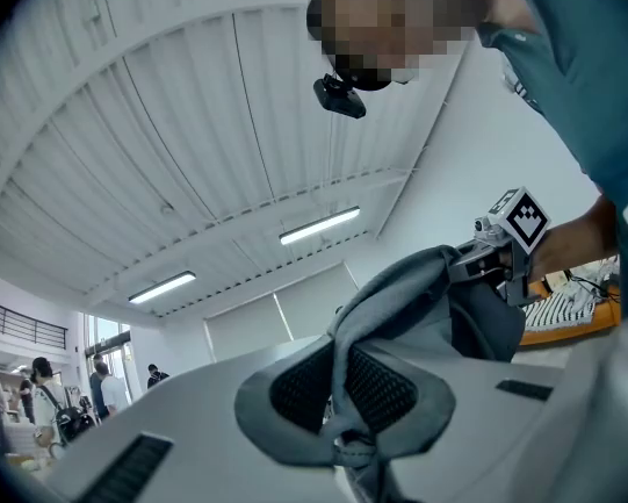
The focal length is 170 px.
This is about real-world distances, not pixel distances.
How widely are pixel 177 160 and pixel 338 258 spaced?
3139mm

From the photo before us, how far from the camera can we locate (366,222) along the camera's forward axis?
3.388 metres

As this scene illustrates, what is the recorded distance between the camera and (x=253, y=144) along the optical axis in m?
1.288

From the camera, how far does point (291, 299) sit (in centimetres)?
351.4

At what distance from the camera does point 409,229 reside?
2.826 m

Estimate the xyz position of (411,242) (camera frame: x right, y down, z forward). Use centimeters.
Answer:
(176.9, -16.2, 289.8)

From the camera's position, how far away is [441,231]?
215.9 cm

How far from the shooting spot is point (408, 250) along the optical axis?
10.094ft

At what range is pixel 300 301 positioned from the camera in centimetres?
349.5

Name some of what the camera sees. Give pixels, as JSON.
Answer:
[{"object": "cloth", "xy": [406, 295]}]

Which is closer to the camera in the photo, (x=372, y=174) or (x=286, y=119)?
(x=286, y=119)

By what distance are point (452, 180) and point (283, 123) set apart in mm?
1987

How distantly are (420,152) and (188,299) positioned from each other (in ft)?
15.119

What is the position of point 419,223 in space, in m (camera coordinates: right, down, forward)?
(1.706, -0.449, 2.521)

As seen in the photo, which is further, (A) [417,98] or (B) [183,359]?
(B) [183,359]

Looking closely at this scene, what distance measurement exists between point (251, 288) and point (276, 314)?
2.365 feet

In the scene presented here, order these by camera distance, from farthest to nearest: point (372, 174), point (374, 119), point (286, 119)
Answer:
point (372, 174)
point (374, 119)
point (286, 119)

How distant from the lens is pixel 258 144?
1.303 metres
